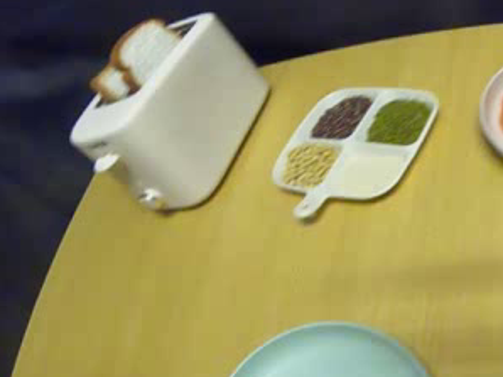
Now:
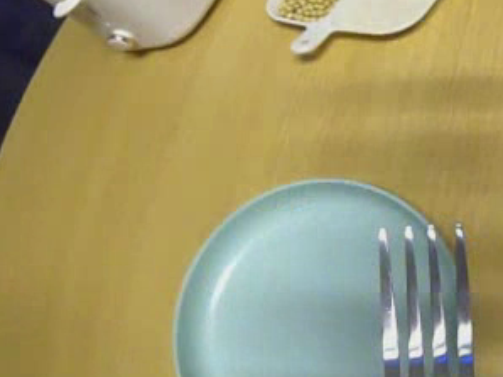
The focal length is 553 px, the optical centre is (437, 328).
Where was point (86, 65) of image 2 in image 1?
[120, 219]
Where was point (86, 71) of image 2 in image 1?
[120, 226]
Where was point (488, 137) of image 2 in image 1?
[455, 279]
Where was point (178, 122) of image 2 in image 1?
[203, 274]
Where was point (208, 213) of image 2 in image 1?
[231, 351]
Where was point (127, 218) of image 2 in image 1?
[161, 355]
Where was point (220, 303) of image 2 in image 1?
out of view
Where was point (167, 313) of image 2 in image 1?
out of view
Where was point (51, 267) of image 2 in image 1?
out of view
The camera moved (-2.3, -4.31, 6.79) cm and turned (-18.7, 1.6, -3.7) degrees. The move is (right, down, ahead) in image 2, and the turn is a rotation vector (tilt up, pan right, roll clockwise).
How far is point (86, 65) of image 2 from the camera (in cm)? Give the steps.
In image 1: (120, 219)
Lens distortion: too large to triangulate
Estimated depth ~ 45.5 cm
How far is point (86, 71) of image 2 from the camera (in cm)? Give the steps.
In image 1: (120, 226)
Lens distortion: too large to triangulate
Estimated depth ~ 45.2 cm
